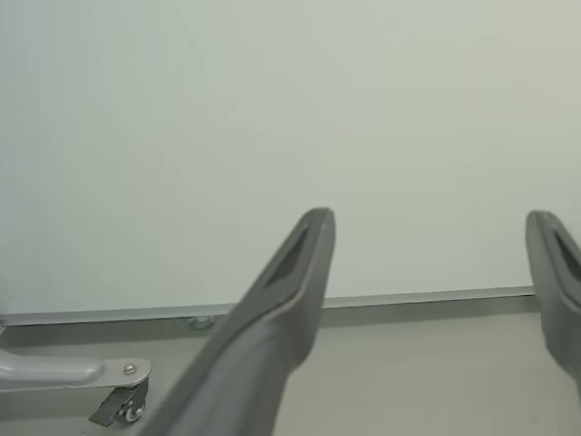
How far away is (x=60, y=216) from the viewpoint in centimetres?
71.1

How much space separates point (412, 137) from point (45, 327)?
60.2 centimetres

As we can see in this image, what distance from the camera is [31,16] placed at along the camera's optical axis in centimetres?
59.2

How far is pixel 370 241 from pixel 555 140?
12.78 inches

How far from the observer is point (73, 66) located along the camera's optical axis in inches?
24.36

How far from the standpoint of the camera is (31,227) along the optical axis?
0.719 metres

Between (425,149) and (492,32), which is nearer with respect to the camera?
(492,32)

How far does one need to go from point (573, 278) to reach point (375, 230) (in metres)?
0.655

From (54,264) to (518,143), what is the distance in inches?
26.67

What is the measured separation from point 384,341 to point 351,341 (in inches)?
2.19

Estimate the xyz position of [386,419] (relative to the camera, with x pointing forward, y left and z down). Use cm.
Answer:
(66.7, -13.2, 28.2)

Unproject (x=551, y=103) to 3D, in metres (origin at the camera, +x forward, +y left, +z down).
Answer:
(0.634, -0.375, -0.168)

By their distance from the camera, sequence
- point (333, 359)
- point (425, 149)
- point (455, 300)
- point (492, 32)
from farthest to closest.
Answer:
point (455, 300), point (333, 359), point (425, 149), point (492, 32)

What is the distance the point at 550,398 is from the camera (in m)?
0.664

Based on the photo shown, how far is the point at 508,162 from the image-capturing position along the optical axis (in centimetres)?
67.8

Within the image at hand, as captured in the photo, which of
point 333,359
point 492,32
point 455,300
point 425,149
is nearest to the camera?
point 492,32

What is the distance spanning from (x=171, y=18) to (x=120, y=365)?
44.0 centimetres

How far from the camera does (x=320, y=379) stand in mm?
742

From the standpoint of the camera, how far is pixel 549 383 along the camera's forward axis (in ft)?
2.266

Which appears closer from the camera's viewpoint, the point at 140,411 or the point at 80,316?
the point at 140,411

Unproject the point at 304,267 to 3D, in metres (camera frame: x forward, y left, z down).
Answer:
(0.097, -0.003, 0.010)

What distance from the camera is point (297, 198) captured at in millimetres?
703
